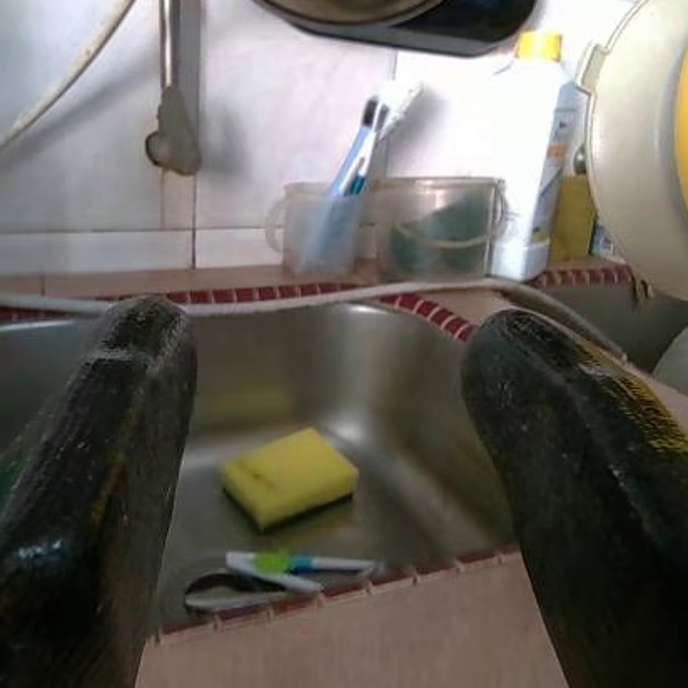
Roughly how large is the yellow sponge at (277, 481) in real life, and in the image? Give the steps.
Real size ≈ 9.4 cm
Endpoints: (236, 498), (341, 455)
Apparent size = √((341 - 236)² + (498 - 455)²) = 113 px
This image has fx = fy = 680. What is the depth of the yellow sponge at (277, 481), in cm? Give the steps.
Depth = focal length · real size / apparent size = 680 · 9.4 / 113 = 56.6 cm
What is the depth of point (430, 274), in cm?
57.4
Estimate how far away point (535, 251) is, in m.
0.629
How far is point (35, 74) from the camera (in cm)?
51.5
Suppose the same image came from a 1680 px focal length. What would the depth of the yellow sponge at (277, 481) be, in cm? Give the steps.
Depth = focal length · real size / apparent size = 1680 · 9.4 / 113 = 139.8 cm
